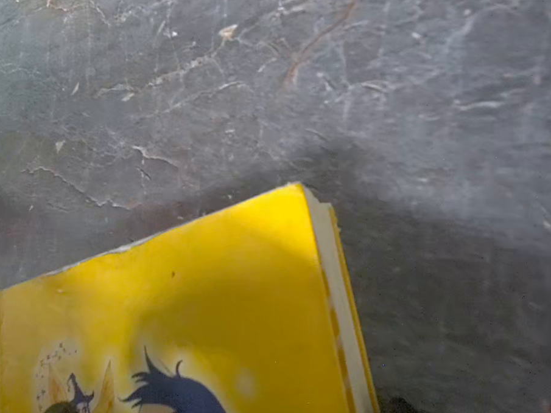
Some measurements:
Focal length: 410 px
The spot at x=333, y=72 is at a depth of twelve centimetres.
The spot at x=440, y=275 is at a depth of ten centimetres.
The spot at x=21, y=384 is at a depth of fourteen centimetres.
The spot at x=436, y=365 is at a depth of ten centimetres.
